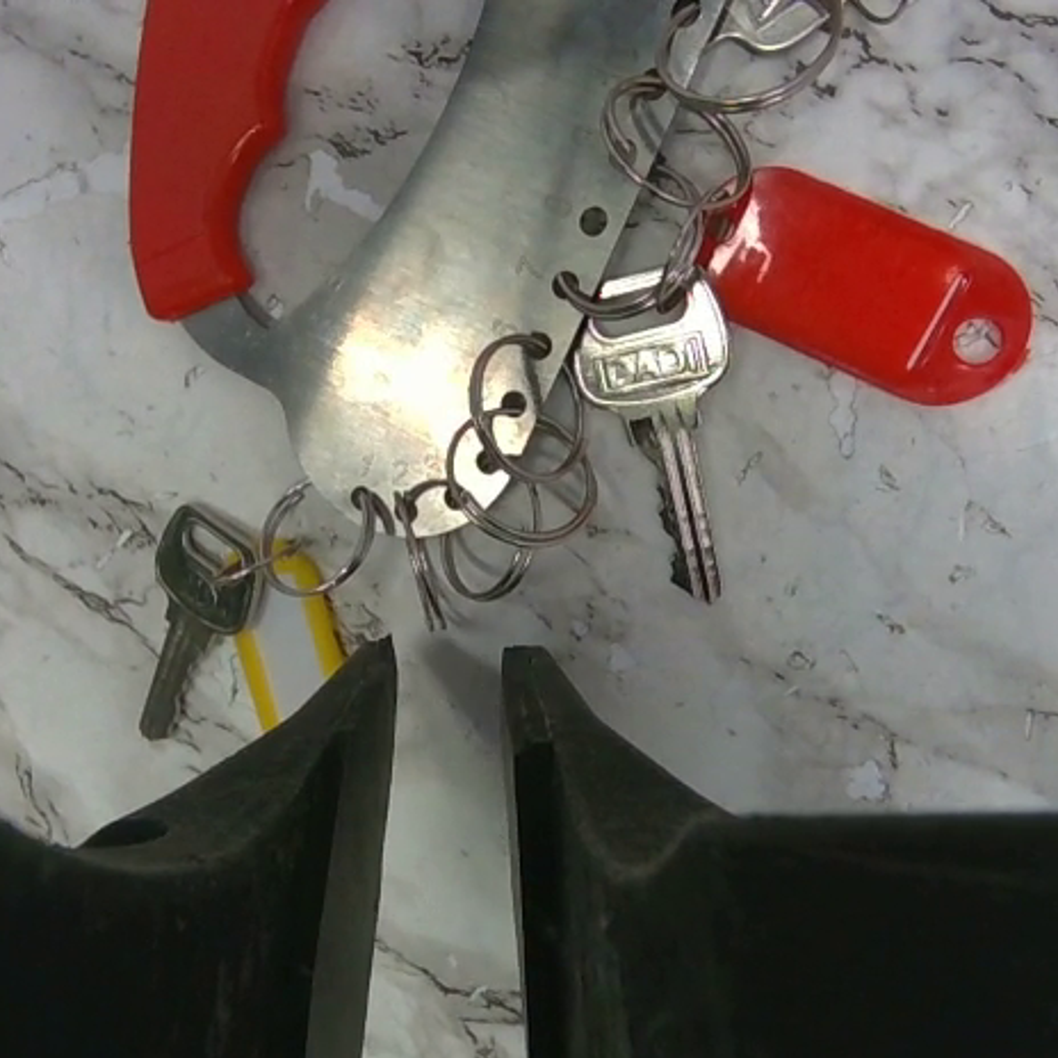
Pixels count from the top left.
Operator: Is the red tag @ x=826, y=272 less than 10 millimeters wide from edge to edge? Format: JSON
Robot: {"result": false}
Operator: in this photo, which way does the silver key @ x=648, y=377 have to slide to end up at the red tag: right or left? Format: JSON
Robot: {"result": "right"}
